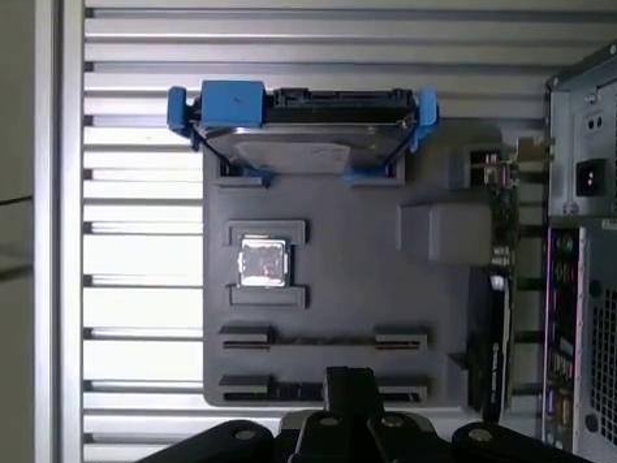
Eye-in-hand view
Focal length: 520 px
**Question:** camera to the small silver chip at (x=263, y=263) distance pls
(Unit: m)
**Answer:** Around 0.361 meters

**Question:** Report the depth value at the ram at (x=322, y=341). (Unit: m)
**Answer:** Around 0.371 meters

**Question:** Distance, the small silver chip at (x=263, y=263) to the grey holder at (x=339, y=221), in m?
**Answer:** Around 0.062 meters

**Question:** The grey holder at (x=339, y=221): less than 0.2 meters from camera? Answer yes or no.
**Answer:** No

